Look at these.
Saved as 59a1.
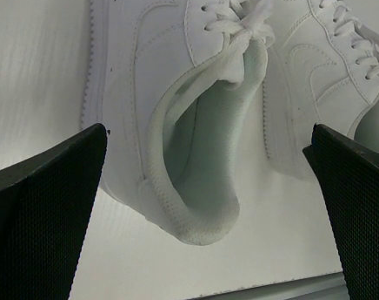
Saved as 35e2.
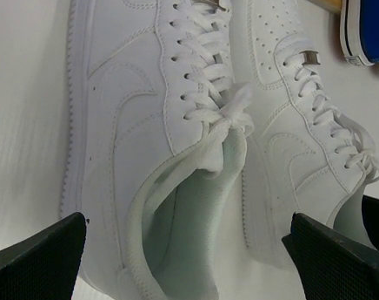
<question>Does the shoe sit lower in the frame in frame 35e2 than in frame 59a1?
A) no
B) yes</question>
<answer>B</answer>
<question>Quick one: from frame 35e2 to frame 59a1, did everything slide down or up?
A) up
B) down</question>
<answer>A</answer>
